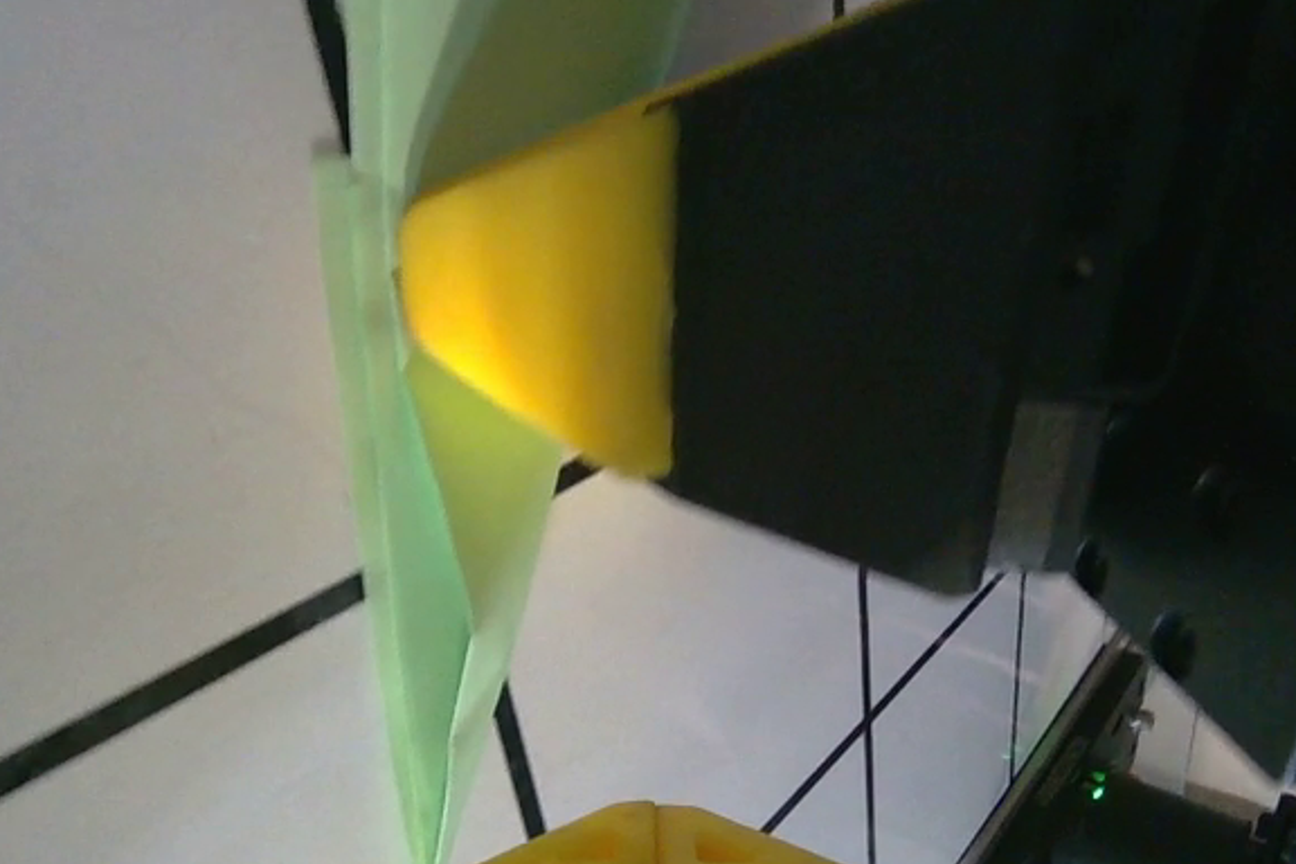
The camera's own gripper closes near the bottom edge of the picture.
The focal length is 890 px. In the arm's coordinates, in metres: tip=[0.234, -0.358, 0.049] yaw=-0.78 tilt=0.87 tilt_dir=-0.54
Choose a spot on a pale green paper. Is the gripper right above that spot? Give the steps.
Pale green paper: at (469, 70)
Going straight down, the gripper lands at: (423, 728)
Error right in the picture ≈ 0.011 m
Error up in the picture ≈ 0.081 m
Picture right, in the arm's axes = (cos(yaw), sin(yaw)) = (cos(-0.78), sin(-0.78)) = (0.711, -0.703)
Picture up, in the arm's axes = (-sin(yaw), cos(yaw)) = (0.703, 0.711)
Move = error right × picture right + error up × picture up = 0.011 × (0.711, -0.703) + 0.081 × (0.703, 0.711) = (0.065, 0.050) m
New position = tip + move = (0.234, -0.358) + (0.065, 0.050) = (0.299, -0.308) m
Length of the move = √(0.065² + 0.050²) = 0.082 m
Lined up (within 0.02 m)? 0.082 ≥ 0.02, so no
